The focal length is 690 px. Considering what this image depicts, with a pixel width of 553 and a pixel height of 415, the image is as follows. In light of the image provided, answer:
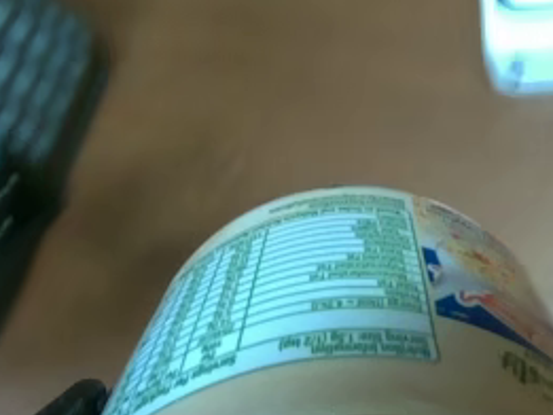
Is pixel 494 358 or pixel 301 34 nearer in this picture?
pixel 494 358

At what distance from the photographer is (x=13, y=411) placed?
628 mm

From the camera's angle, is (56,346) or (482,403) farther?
(56,346)

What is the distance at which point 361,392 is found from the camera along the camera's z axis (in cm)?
6.7

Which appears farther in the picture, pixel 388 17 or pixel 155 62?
pixel 155 62

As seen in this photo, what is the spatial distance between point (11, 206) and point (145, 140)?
123 millimetres

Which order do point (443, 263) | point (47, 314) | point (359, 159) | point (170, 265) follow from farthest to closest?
point (47, 314)
point (170, 265)
point (359, 159)
point (443, 263)

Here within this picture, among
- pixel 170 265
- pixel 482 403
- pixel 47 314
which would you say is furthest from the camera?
pixel 47 314

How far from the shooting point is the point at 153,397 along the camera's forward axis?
7.8 centimetres

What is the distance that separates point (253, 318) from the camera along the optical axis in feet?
0.27

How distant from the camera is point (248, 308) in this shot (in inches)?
3.30

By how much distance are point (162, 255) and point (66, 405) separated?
51.7cm

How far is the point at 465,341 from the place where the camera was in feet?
0.24

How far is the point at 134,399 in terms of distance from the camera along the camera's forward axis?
81 mm

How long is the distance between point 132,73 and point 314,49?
0.633ft

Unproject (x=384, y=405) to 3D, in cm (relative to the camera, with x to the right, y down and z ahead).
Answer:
(1.0, 1.9, 6.6)

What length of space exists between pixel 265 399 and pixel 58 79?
60.3 cm

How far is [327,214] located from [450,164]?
1.374 ft

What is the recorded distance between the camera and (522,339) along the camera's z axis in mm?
79

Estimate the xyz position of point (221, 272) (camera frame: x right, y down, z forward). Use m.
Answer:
(-0.007, 0.009, 0.095)

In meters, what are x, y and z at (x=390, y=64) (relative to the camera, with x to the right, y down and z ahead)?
(0.094, -0.116, 0.545)

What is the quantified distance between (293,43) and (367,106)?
0.329ft

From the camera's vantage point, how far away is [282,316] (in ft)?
0.26
